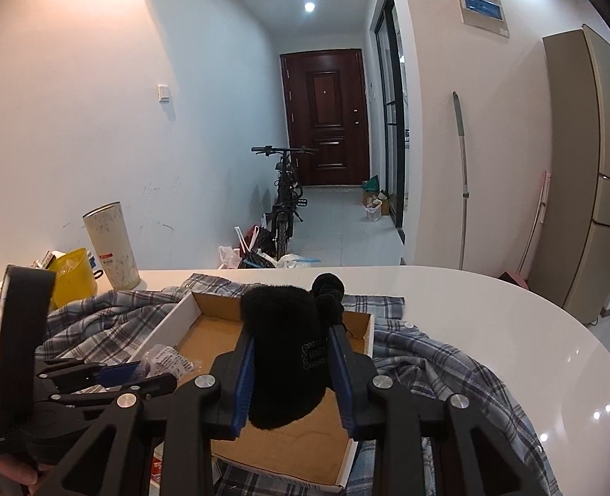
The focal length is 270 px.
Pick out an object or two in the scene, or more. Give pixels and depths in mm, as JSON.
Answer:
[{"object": "box", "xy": [277, 462], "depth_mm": 168}, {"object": "white round table", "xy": [505, 320], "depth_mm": 296}]

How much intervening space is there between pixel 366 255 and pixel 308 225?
2.726 feet

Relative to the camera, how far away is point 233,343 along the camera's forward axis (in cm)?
29.8

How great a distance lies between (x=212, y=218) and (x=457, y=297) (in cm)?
155.4

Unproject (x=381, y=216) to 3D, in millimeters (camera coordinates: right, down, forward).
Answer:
(829, -346, 2792)

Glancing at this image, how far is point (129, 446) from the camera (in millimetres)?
41

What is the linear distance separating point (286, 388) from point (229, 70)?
7.553 ft

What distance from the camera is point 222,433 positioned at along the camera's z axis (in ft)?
0.196

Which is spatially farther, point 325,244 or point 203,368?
point 325,244

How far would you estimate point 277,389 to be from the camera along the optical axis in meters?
0.100

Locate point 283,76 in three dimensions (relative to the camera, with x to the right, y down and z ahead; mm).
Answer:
(-284, -2599, 3390)

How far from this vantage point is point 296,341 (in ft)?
0.345

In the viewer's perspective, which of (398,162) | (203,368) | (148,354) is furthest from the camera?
(398,162)

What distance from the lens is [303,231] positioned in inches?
100.23

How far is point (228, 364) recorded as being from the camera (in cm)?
8.4

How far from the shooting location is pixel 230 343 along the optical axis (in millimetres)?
298

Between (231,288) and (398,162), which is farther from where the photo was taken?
(398,162)

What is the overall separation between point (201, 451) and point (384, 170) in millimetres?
3216
